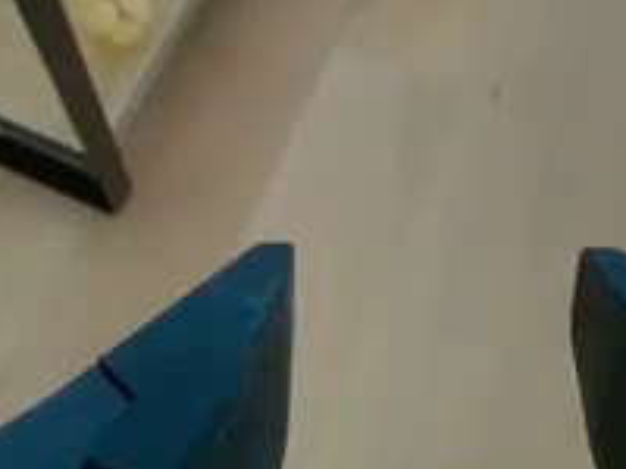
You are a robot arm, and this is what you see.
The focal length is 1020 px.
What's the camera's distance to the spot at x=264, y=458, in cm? approx. 9 cm
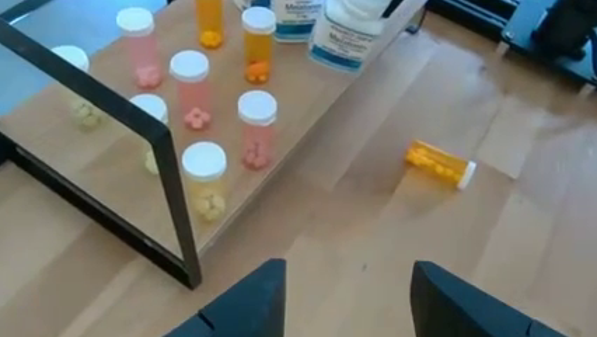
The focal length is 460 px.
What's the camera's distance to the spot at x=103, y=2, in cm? approx. 185 cm
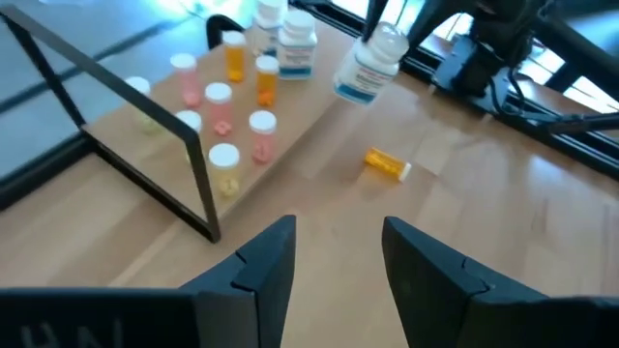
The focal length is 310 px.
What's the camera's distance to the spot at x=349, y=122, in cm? approx. 50 cm
